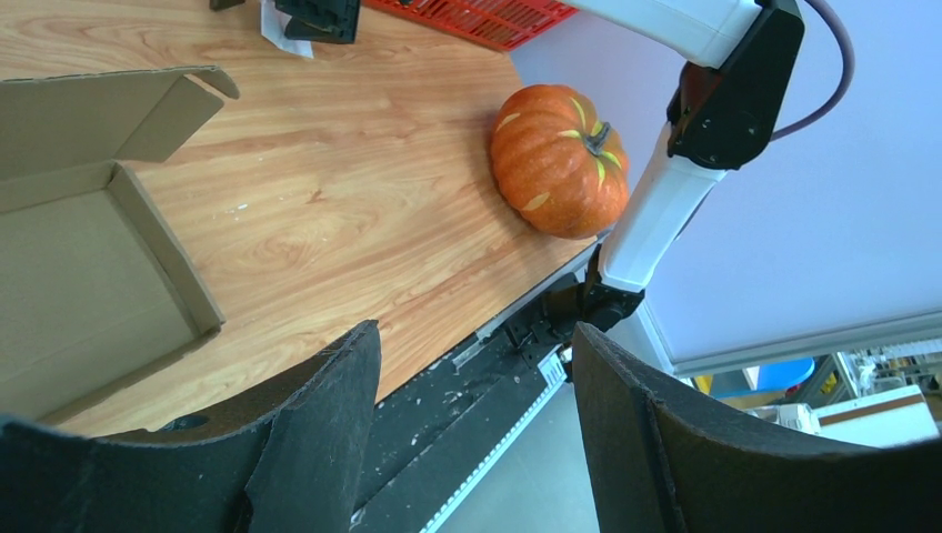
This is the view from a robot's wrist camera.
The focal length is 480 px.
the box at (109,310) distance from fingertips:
30.7 centimetres.
